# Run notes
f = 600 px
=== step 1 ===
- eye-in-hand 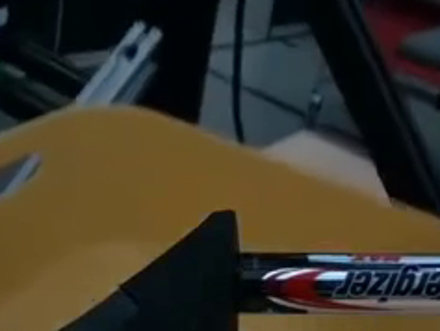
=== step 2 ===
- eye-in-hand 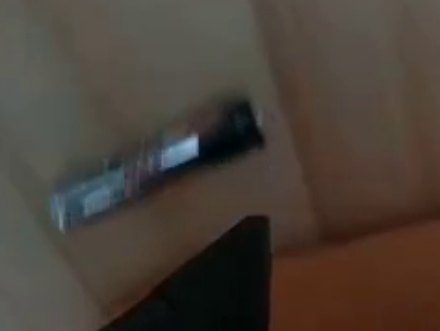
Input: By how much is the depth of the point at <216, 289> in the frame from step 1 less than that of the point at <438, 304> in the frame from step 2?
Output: 38mm
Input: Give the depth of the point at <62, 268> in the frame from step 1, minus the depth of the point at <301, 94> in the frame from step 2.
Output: 189mm
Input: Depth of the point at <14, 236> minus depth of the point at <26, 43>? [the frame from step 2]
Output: About 25mm
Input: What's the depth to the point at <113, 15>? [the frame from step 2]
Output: About 106mm
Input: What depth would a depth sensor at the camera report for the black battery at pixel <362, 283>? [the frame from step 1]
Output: About 101mm
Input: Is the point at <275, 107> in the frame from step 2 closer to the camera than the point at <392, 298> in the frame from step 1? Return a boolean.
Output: False
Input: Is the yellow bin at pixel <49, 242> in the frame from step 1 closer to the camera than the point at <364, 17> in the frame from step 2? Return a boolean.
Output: False
